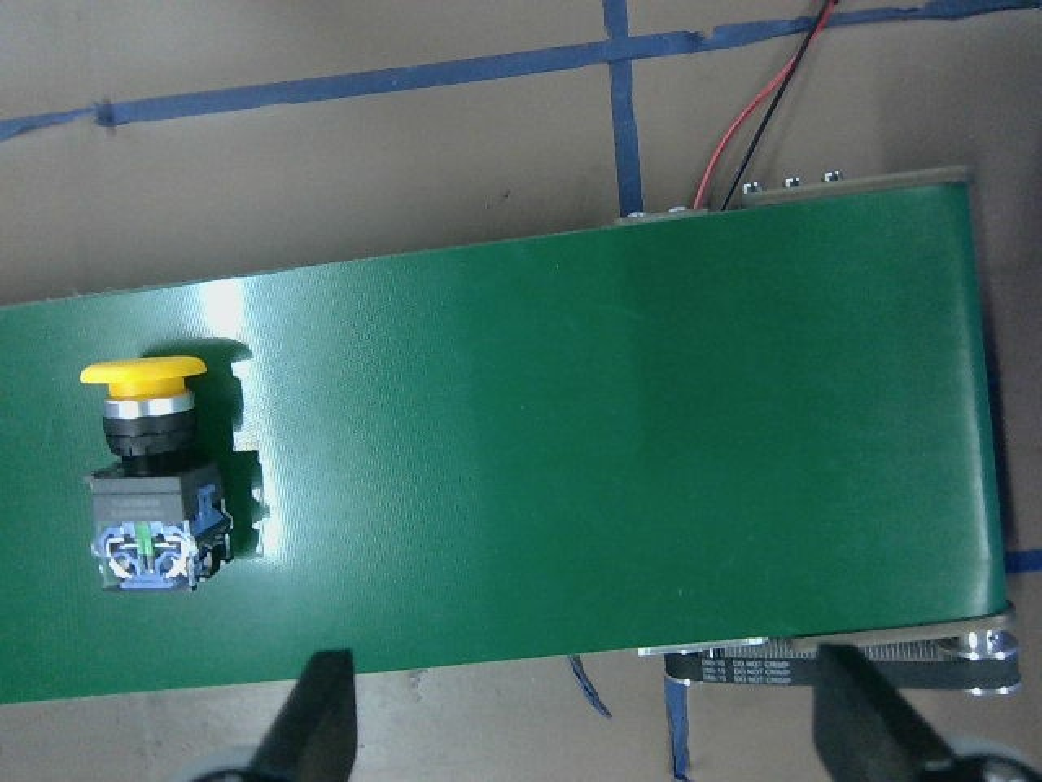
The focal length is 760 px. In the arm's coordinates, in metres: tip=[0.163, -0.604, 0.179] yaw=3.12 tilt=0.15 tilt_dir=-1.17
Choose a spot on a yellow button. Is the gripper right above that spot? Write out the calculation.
Yellow button: pixel (135, 378)
Spot straight below the gripper: (578, 558)
Offset right in the image ~ -0.149 m
Offset up in the image ~ 0.068 m
Image right, in the arm's axes = (cos(yaw), sin(yaw)) = (cos(3.12), sin(3.12)) = (-1.000, 0.022)
Image up, in the arm's axes = (-sin(yaw), cos(yaw)) = (-0.022, -1.000)
Move = offset right * image right + offset up * image up = -0.149 * (-1.000, 0.022) + 0.068 * (-0.022, -1.000) = (0.148, -0.071) m
New position = tip + move = (0.163, -0.604) + (0.148, -0.071) = (0.311, -0.675) m
Distance to move = sqrt(0.148**2 + (-0.071)**2) = 0.164 m
Lined up (within 0.02 m)? 0.164 >= 0.02, so no
